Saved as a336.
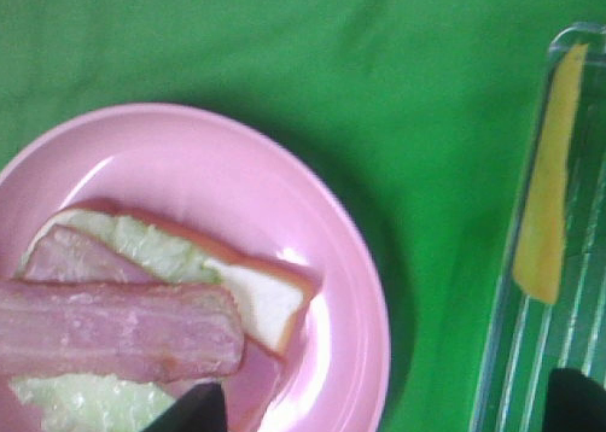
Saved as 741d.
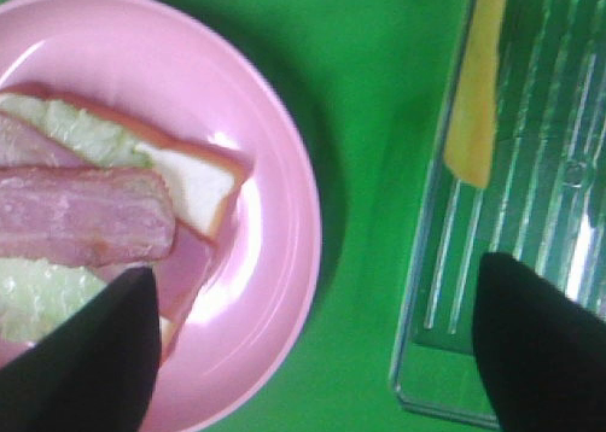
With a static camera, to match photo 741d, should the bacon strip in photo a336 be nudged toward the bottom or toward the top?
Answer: toward the top
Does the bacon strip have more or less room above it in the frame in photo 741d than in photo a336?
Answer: less
